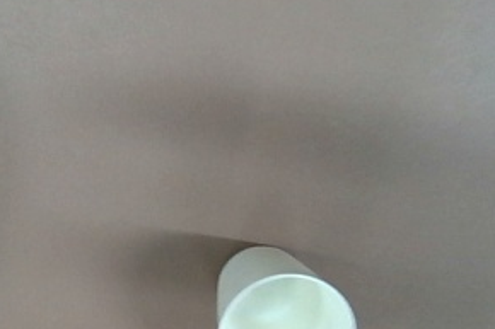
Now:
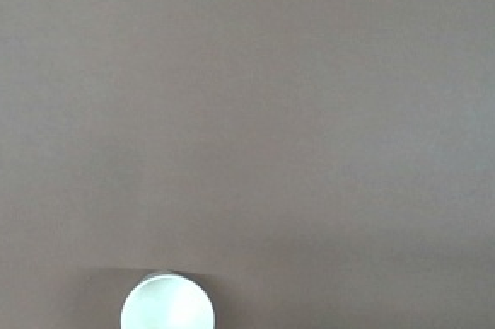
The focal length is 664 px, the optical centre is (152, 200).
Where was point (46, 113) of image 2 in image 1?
out of view
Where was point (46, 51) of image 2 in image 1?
out of view
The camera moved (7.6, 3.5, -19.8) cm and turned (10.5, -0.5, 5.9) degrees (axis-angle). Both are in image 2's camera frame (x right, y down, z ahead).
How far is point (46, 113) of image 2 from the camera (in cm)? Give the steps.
Same point in image 1: out of view, so can't triangulate
Depth: about 61.4 cm
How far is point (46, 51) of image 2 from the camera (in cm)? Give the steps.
Same point in image 1: out of view, so can't triangulate
Depth: about 61.1 cm
